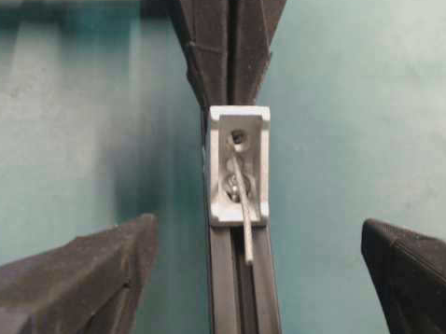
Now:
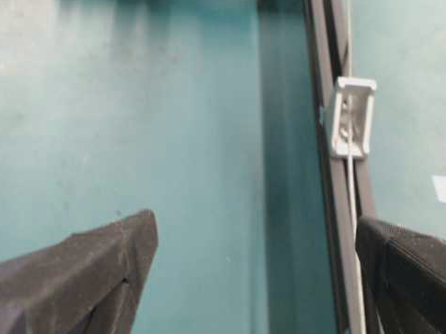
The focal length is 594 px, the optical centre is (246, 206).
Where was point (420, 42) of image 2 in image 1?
[359, 44]
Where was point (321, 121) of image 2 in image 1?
[204, 166]
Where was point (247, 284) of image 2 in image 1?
out of view
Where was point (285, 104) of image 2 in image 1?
[172, 140]
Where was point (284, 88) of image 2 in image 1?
[171, 118]
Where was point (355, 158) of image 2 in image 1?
[251, 222]
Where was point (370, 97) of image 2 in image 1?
[264, 132]
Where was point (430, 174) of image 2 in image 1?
hidden
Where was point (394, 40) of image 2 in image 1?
[325, 44]
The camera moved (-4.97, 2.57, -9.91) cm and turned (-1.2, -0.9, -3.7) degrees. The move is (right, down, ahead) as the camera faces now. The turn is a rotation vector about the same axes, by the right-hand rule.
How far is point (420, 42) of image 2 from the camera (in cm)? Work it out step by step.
Same point in image 1: (359, 44)
Lens distortion: small
Without the rotation = (359, 44) rotated by (1.2, 0.9, 3.7) degrees = (380, 38)
Parallax in x = 380 - 420 = -40 px
Pixels from centre = 380 - 246 = 134 px
Depth = (focal length * move right - pixels from centre * move ahead) / parallax = (594 * (-4.97) - 134 * (-9.91)) / (-40) = (-2952.18 - (-1327.94)) / (-40) = -1624.24 / (-40) = 40.6 cm
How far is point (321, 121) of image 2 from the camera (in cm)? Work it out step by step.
Same point in image 1: (204, 166)
Lens distortion: small
Without the rotation = (204, 166) rotated by (1.2, 0.9, 3.7) degrees = (216, 151)
Parallax in x = 216 - 321 = -105 px
Pixels from centre = 216 - 246 = -30 px
Depth = (focal length * move right - pixels from centre * move ahead) / parallax = (594 * (-4.97) - (-30) * (-9.91)) / (-105) = (-2952.18 - 297.3) / (-105) = -3249.48 / (-105) = 30.9 cm
